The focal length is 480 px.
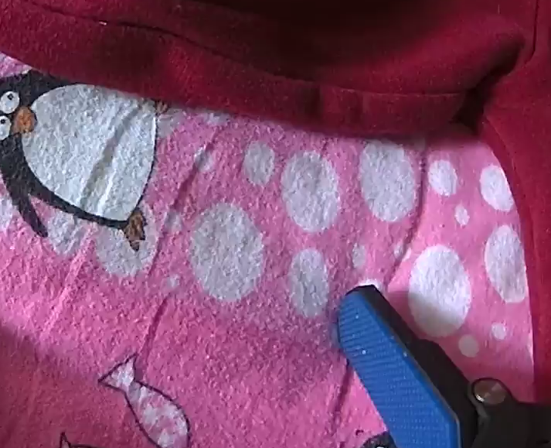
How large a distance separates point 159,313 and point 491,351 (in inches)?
3.32

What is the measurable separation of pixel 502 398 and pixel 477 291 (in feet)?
0.152

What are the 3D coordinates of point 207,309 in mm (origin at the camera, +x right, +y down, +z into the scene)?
(-14, 19, 104)

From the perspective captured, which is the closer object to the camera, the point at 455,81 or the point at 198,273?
the point at 198,273

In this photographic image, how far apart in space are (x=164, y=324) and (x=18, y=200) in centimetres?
4.5

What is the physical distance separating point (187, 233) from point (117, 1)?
0.188ft

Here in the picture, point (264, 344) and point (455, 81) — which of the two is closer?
point (264, 344)

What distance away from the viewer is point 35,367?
8.8cm

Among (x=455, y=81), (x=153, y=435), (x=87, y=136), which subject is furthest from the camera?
(x=455, y=81)

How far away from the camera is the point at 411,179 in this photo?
0.434ft

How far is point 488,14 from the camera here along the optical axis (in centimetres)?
14.7

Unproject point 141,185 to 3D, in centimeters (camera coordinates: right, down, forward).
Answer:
(-3.2, -0.9, 11.1)

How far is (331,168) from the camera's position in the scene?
0.128m

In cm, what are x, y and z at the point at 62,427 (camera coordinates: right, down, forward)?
(-4.0, 4.4, 8.5)

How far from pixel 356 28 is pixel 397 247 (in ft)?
0.208

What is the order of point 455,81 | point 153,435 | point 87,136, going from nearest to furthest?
point 153,435 < point 87,136 < point 455,81

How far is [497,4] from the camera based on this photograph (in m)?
0.152

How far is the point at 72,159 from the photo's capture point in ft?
0.351

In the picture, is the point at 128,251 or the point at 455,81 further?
the point at 455,81

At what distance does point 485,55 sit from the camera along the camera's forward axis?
13.7 centimetres

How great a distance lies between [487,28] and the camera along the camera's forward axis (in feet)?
0.466

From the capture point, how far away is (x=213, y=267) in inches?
4.28

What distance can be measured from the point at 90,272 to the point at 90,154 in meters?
0.030
